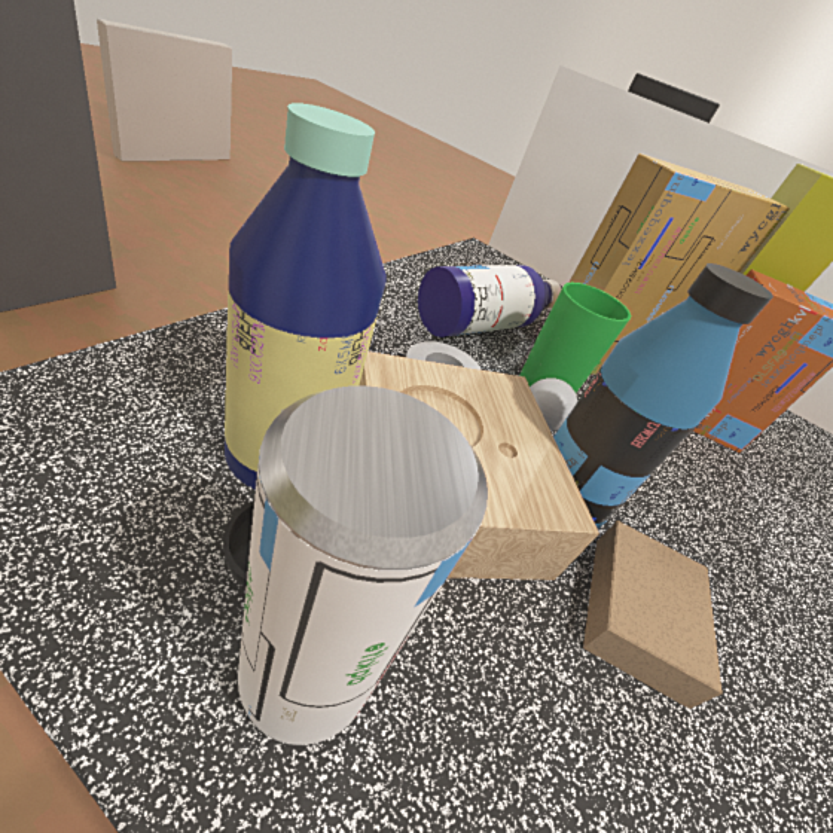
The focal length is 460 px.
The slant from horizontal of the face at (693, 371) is 65°.
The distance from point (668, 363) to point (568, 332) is 0.136 metres.
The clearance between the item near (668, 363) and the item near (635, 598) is 0.005 metres.
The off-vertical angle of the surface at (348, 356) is 0°.
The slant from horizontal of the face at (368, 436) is 0°.
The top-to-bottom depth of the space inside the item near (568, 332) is 0.081 metres.
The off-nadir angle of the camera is 51°.
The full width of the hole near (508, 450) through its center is 0.011 metres.
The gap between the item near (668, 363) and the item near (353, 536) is 0.135 metres.
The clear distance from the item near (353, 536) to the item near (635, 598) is 0.109 metres.
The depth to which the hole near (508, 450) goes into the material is 0.003 metres.
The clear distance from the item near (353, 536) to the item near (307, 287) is 0.062 metres.
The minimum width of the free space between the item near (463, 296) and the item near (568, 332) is 0.042 metres.
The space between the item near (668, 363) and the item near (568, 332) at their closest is 0.072 metres.
